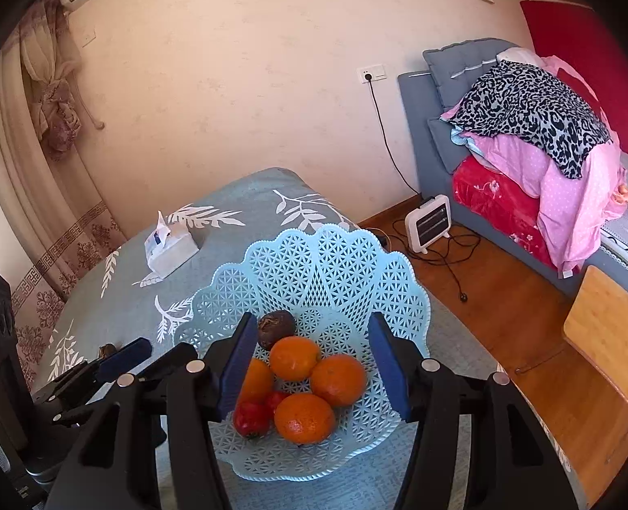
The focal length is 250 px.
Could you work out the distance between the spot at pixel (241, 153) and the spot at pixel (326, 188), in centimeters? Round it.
Approx. 49 cm
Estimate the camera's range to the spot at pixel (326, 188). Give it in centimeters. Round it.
Approx. 133 cm
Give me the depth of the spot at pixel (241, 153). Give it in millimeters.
Approx. 1086 mm
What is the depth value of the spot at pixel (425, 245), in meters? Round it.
Approx. 1.24 m
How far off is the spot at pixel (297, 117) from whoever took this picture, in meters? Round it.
Approx. 1.09 m
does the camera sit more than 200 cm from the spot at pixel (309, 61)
No
